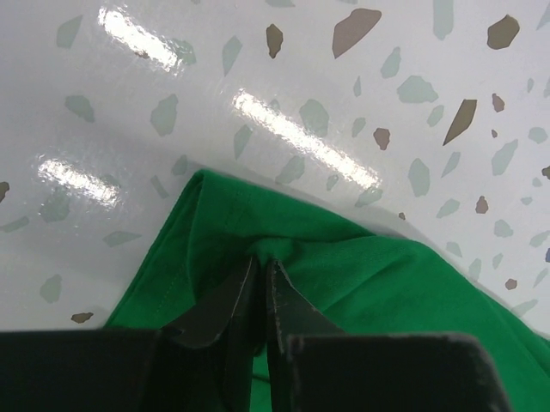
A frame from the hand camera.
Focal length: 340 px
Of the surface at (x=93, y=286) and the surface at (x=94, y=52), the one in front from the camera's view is the surface at (x=94, y=52).
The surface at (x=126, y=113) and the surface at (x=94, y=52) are 0.9 in apart.
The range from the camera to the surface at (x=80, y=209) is 5.4 in.
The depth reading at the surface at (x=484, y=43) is 6.4 in.
